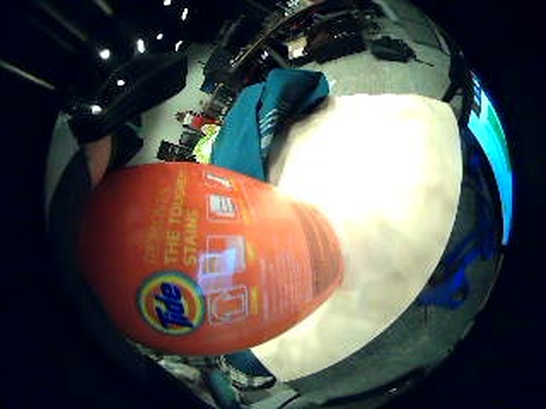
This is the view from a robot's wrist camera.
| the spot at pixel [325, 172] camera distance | 12 centimetres. |
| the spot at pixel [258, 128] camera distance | 17 centimetres. |
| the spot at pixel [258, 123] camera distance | 17 centimetres. |
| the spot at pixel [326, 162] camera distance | 12 centimetres. |
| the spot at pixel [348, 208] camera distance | 10 centimetres. |
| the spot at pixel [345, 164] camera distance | 10 centimetres. |
